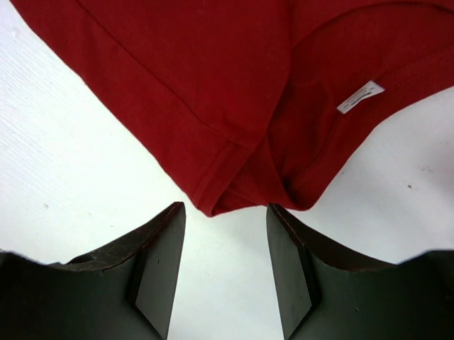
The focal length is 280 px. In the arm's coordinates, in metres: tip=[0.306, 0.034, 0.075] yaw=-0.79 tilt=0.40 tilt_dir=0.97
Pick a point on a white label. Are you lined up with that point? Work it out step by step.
White label: pixel (371, 88)
Spot straight below the gripper: (230, 172)
Error right in the image ~ 0.083 m
Error up in the image ~ 0.053 m
Image right, in the arm's axes = (cos(yaw), sin(yaw)) = (cos(-0.79), sin(-0.79)) = (0.704, -0.710)
Image up, in the arm's axes = (-sin(yaw), cos(yaw)) = (0.710, 0.704)
Move = error right * image right + error up * image up = 0.083 * (0.704, -0.710) + 0.053 * (0.710, 0.704) = (0.096, -0.022) m
Goal = tip + move = (0.306, 0.034) + (0.096, -0.022) = (0.402, 0.012) m
Distance to move = sqrt(0.096**2 + (-0.022)**2) = 0.098 m
Lined up (within 0.02 m)? 0.098 >= 0.02, so no
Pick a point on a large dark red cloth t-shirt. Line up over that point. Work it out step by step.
Large dark red cloth t-shirt: pixel (230, 88)
Spot straight below the gripper: (230, 172)
Error right in the image ~ -0.001 m
Error up in the image ~ 0.052 m
Image right, in the arm's axes = (cos(yaw), sin(yaw)) = (cos(-0.79), sin(-0.79)) = (0.704, -0.710)
Image up, in the arm's axes = (-sin(yaw), cos(yaw)) = (0.710, 0.704)
Move = error right * image right + error up * image up = -0.001 * (0.704, -0.710) + 0.052 * (0.710, 0.704) = (0.036, 0.037) m
Goal = tip + move = (0.306, 0.034) + (0.036, 0.037) = (0.342, 0.071) m
Distance to move = sqrt(0.036**2 + 0.037**2) = 0.052 m
Lined up to begin with (within 0.02 m)? 0.052 >= 0.02, so no
